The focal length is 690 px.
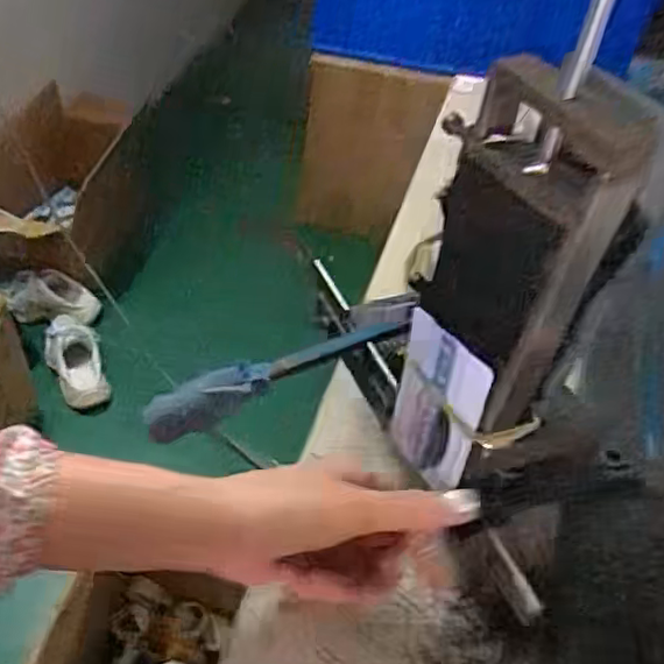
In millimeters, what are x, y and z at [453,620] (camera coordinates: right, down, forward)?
(67, 162, 397)

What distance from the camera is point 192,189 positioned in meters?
1.314

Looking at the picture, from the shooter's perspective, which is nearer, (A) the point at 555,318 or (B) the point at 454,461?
(A) the point at 555,318

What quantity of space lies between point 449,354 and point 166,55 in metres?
1.223

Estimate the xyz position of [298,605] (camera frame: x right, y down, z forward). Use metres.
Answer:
(-0.019, 0.160, 0.397)

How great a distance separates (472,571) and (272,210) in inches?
46.92

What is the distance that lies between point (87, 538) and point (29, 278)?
48.12 inches

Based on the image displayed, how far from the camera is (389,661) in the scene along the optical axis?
37.8 centimetres

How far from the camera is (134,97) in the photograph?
1443 mm

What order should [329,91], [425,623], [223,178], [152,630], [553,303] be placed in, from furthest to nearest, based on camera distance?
[329,91] > [223,178] > [152,630] > [425,623] > [553,303]

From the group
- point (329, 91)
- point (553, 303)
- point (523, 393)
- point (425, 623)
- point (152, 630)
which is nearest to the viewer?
point (553, 303)

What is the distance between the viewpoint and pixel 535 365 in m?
0.306

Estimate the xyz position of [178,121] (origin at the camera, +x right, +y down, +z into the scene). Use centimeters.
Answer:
(-27.3, -36.7, 123.9)

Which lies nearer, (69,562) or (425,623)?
(69,562)

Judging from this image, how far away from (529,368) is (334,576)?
0.137m

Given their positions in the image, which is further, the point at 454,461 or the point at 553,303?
the point at 454,461

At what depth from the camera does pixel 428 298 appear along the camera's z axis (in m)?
0.333

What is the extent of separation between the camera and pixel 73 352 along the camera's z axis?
1.340 metres

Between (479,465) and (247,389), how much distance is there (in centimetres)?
12.7

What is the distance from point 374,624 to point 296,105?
1.308m

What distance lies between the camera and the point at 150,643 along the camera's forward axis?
0.937 metres

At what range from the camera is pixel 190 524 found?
1.067 feet

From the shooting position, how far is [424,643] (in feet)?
1.268
